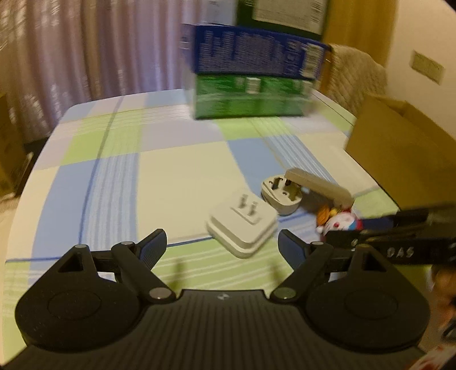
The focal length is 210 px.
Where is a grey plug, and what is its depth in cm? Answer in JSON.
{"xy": [281, 196], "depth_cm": 24.5}
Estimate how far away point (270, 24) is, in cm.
30.3
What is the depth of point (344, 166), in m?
0.339
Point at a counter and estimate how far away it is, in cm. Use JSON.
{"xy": [113, 176], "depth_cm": 27.4}
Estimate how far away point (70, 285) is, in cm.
5.3
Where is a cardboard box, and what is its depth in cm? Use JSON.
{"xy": [399, 148], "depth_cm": 25.2}
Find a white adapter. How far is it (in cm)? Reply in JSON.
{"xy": [242, 223], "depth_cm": 20.7}
